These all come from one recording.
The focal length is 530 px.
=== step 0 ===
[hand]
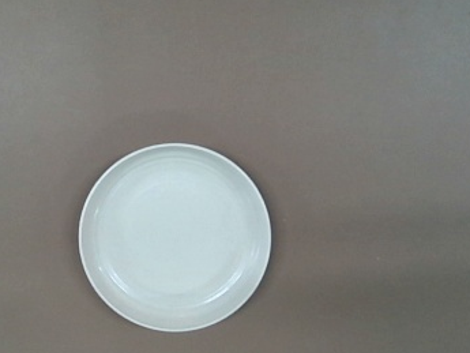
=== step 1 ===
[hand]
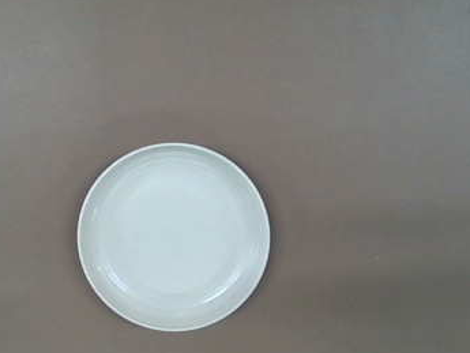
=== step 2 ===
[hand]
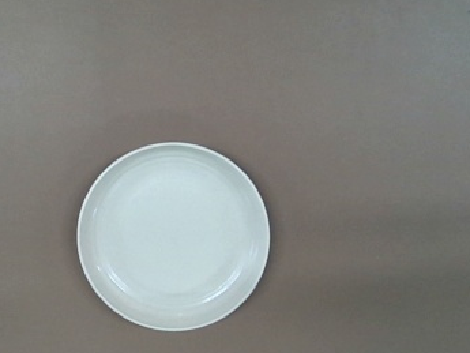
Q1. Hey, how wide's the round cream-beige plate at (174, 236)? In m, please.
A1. The round cream-beige plate at (174, 236) has a width of 0.199 m.

